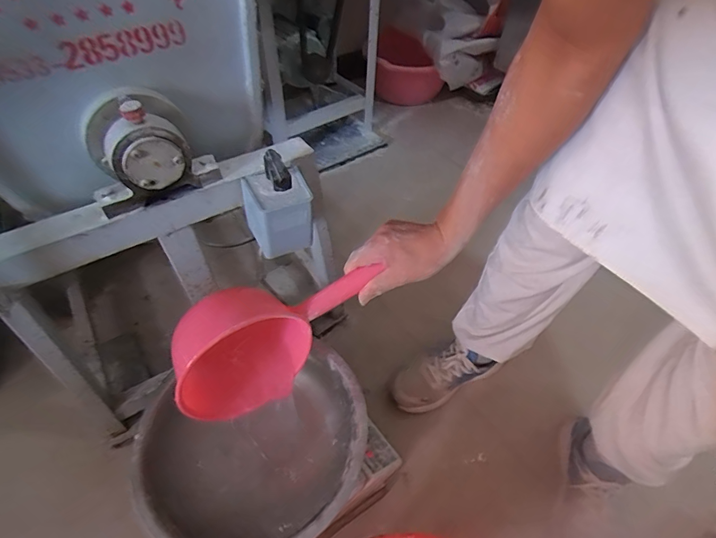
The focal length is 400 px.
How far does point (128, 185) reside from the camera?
1.623 feet

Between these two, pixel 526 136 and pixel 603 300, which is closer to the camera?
pixel 526 136

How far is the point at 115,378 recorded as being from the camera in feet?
3.008

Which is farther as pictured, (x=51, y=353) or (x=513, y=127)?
(x=51, y=353)

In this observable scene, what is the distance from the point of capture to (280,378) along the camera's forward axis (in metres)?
0.584

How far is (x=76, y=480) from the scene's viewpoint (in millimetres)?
786

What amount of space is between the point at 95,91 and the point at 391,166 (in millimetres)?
1402

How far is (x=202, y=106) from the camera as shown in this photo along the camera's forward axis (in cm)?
55.2

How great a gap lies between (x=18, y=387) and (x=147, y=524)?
23.66 inches

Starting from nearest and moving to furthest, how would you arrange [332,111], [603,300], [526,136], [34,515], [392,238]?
[526,136]
[392,238]
[34,515]
[603,300]
[332,111]

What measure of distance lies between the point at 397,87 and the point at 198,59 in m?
1.417

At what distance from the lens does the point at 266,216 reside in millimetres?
540

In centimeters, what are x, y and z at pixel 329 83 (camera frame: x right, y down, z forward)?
(-10.0, -63.7, 136.4)

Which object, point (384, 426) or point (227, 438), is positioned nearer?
point (227, 438)

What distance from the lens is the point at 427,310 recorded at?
1051mm

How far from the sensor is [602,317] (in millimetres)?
947

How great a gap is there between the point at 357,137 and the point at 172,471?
54.44 inches

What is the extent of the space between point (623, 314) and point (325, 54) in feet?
3.794

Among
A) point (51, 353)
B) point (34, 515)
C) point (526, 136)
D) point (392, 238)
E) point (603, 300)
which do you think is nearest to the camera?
point (526, 136)

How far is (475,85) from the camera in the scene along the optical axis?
1.865 m

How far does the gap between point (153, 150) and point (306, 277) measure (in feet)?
2.296

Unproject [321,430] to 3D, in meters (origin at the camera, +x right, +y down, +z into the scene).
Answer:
(-0.060, 0.266, 0.654)
